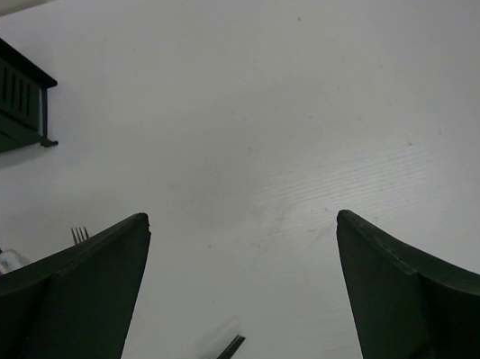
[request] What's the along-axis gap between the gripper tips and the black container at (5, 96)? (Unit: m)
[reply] 0.276 meters.
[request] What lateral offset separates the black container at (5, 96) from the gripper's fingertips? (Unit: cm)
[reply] Left by 30.4 centimeters.
